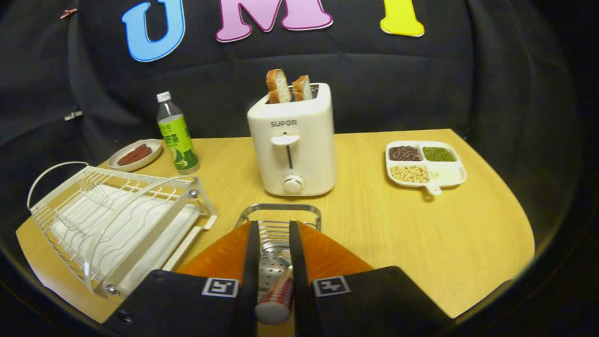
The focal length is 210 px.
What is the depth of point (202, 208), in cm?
28.8
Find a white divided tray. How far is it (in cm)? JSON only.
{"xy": [446, 171], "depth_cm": 28.3}
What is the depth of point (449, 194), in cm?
24.9
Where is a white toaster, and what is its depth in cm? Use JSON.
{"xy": [291, 126], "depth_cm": 26.9}
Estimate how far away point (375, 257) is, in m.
0.19
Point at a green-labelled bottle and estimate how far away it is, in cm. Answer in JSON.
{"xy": [170, 115], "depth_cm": 40.4}
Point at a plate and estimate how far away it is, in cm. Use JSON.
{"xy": [154, 142], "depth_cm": 63.4}
